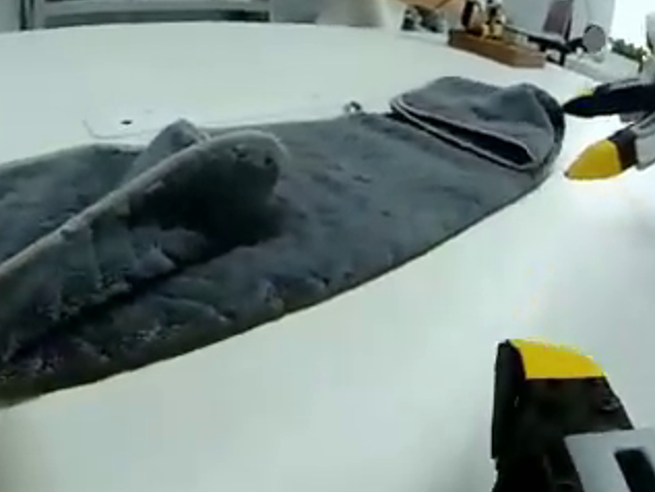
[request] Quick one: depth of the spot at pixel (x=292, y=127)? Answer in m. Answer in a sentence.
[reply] Its depth is about 0.358 m.
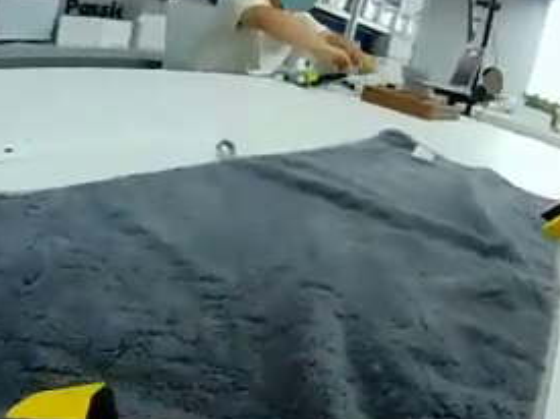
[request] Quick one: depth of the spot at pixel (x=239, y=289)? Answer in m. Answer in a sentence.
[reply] Its depth is about 0.220 m.
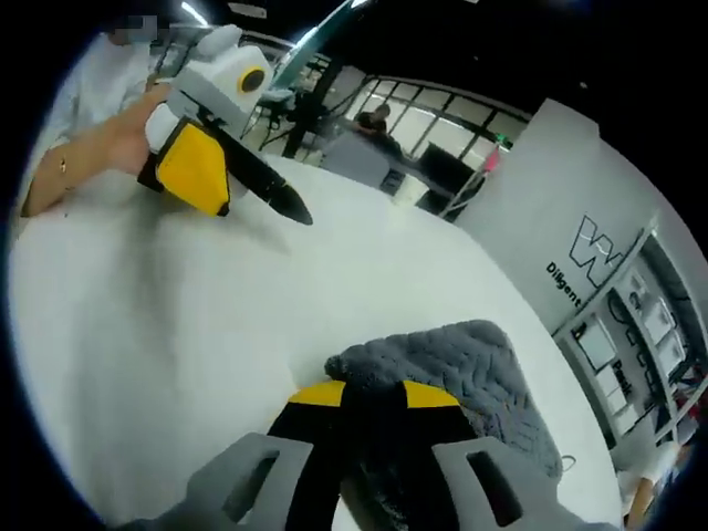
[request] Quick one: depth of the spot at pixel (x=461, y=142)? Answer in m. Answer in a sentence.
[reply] Its depth is about 3.082 m.
